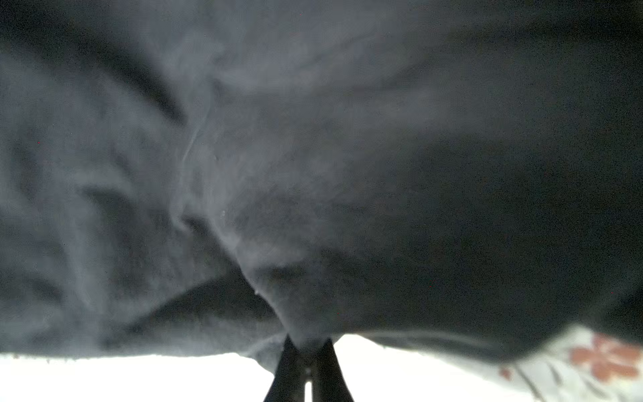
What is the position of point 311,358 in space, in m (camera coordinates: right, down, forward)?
(0.001, 0.046, 0.068)

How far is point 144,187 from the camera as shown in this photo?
10.6 centimetres

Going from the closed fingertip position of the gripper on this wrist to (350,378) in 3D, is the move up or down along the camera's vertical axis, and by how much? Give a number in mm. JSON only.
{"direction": "down", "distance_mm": 29}

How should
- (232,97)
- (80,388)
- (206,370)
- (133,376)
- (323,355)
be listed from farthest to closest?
(80,388)
(133,376)
(206,370)
(232,97)
(323,355)

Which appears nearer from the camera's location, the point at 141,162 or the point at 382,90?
the point at 382,90

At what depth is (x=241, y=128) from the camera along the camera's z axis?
0.092 meters

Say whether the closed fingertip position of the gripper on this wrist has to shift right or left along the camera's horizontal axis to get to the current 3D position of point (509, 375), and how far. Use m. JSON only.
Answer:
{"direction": "right", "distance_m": 0.074}

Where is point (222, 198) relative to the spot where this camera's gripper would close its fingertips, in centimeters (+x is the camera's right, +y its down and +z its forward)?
(-3.6, -5.0, 0.2)

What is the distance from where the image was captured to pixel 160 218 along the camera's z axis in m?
0.106

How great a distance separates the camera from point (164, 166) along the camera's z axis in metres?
0.104

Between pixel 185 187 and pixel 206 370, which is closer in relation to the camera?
pixel 185 187

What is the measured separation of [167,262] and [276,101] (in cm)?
8.5

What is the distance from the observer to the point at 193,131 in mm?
99

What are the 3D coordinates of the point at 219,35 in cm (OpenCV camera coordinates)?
(-3.5, -5.8, 8.7)

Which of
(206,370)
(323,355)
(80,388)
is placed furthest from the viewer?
(80,388)

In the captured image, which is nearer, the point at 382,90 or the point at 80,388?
the point at 382,90

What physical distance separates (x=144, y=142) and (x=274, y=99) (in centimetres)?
6.5

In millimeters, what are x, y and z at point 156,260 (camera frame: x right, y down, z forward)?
(-72, 28, 106)

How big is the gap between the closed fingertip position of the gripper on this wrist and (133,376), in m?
0.155

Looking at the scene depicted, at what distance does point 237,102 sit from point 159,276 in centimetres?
8.4

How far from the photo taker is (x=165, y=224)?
106 millimetres

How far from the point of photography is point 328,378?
0.200 ft

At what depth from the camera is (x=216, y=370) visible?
0.131 meters

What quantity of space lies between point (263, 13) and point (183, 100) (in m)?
0.048

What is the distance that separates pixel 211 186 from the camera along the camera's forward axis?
0.321 feet

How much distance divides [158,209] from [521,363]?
0.514ft

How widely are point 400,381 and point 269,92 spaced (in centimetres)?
12.5
